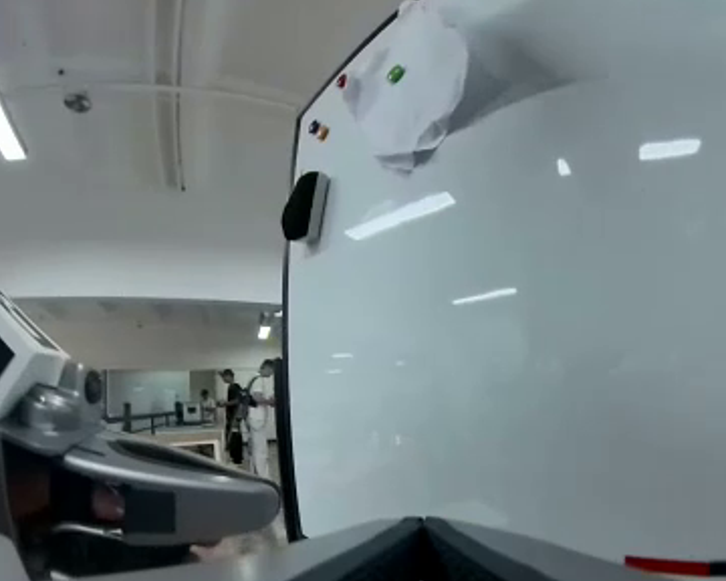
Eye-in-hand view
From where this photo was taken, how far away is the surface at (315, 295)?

49.3cm

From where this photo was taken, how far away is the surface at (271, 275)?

359.5cm

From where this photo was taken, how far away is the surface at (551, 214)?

21.7cm

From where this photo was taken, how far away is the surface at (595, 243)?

18.4cm

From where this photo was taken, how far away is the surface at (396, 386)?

31.4cm

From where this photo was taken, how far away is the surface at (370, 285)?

38.4cm

